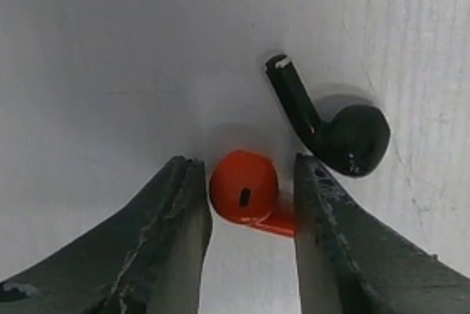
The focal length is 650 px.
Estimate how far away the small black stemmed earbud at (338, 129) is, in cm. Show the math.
Physical span ≈ 2.7 cm
Edges: (276, 93), (382, 154)
Apparent span = √((382 - 276)² + (154 - 93)²) = 122 px
Depth = focal length × physical span / apparent span = 650 × 2.7 / 122 = 14.4 cm
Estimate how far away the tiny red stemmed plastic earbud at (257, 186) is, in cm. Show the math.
Physical span ≈ 1.6 cm
Edges: (247, 225), (265, 157)
Apparent span = √((265 - 247)² + (225 - 157)²) = 70 px
Depth = focal length × physical span / apparent span = 650 × 1.6 / 70 = 14.9 cm
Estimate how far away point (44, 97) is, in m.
0.144
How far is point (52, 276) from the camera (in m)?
0.078
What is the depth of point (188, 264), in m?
0.114
